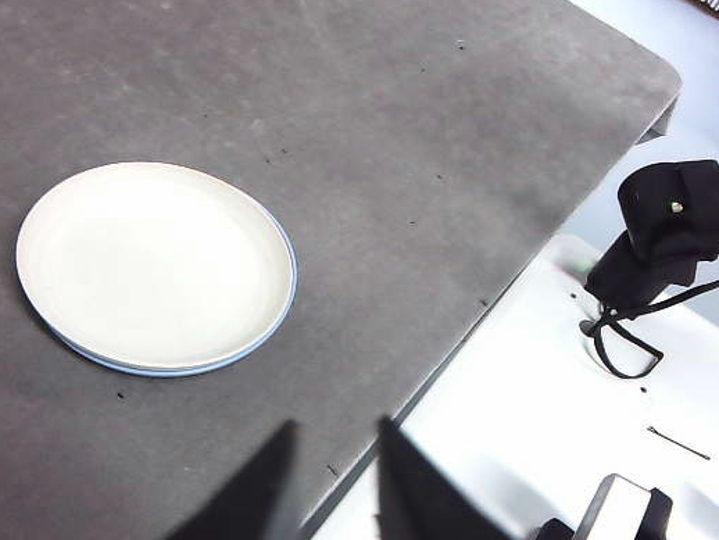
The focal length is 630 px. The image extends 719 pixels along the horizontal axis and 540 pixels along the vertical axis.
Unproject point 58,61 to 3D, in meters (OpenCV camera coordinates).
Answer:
(-0.301, -0.208, 0.630)

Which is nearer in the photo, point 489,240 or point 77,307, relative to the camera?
point 77,307

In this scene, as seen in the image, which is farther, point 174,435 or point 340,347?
point 340,347

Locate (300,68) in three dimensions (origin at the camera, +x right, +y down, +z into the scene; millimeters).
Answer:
(-68, -230, 727)

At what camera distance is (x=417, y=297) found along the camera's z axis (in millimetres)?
563

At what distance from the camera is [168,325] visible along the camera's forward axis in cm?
48.0

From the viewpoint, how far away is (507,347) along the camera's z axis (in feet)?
1.814

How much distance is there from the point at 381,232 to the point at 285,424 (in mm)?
218

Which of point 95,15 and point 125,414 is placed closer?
point 125,414

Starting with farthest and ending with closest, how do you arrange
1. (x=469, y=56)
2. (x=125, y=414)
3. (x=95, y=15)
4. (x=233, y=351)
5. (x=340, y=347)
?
1. (x=469, y=56)
2. (x=95, y=15)
3. (x=340, y=347)
4. (x=233, y=351)
5. (x=125, y=414)

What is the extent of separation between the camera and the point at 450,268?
595 millimetres

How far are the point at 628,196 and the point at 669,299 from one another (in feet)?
0.367

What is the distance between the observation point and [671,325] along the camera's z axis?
616mm

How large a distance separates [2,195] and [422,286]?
365 millimetres

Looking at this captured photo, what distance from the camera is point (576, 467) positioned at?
49.6cm

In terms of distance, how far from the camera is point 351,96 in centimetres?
71.8

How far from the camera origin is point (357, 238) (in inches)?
23.11

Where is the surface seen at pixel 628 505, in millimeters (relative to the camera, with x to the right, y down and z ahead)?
(156, 137, 370)

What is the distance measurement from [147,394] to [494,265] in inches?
13.43

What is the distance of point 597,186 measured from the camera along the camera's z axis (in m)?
0.738

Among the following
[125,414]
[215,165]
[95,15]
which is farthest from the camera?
[95,15]

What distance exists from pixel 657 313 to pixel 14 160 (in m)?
0.607

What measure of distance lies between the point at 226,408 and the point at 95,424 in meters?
0.089
